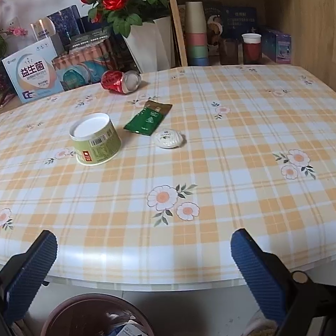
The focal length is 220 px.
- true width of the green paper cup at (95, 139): 7.5cm.
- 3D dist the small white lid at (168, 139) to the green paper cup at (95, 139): 11.3cm.
